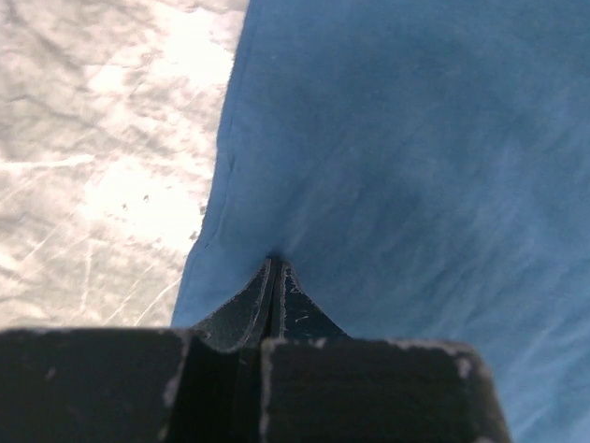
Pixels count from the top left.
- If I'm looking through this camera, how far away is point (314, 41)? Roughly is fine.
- approx. 0.12 meters
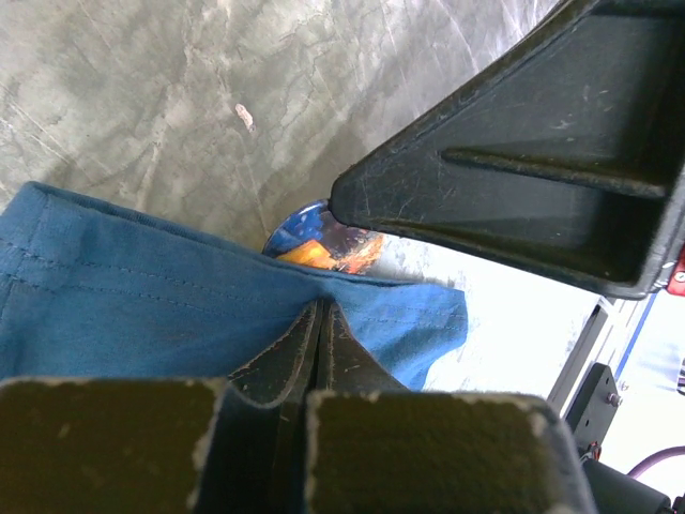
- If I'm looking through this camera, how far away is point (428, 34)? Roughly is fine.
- approx. 0.17 meters
